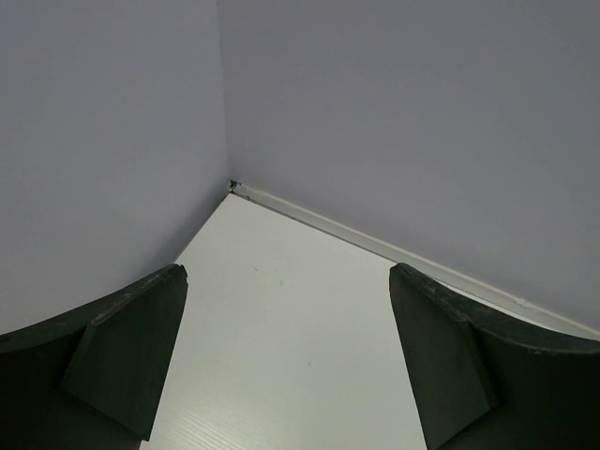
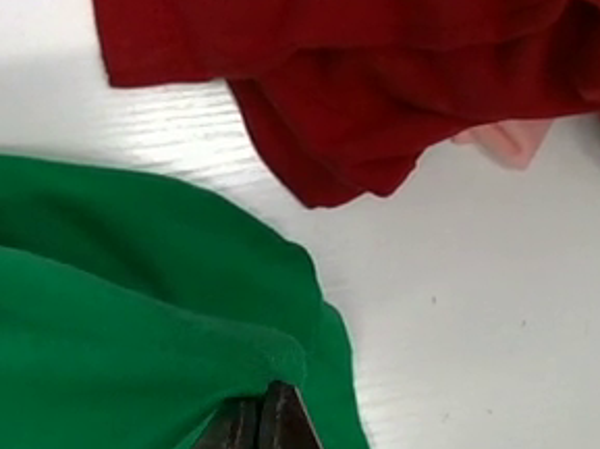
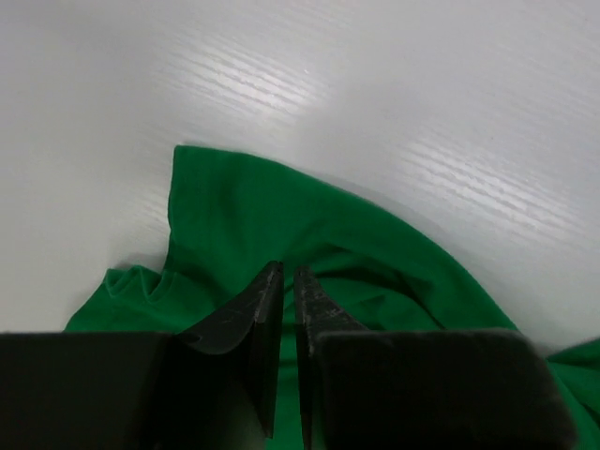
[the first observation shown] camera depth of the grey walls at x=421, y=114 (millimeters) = 506
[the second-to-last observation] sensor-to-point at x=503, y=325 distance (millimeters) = 332
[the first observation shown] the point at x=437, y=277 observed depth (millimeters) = 693
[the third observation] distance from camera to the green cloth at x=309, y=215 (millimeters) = 193
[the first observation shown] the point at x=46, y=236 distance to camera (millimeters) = 402
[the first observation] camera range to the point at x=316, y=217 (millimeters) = 750
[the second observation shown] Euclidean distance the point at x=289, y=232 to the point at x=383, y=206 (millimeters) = 37
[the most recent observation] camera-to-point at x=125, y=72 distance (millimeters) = 187
